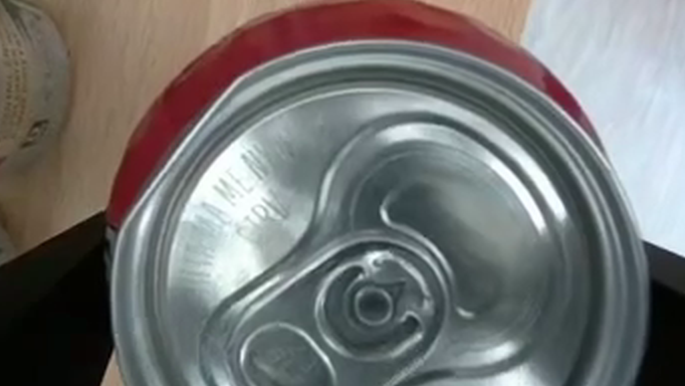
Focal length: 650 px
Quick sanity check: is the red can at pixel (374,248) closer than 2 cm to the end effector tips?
No

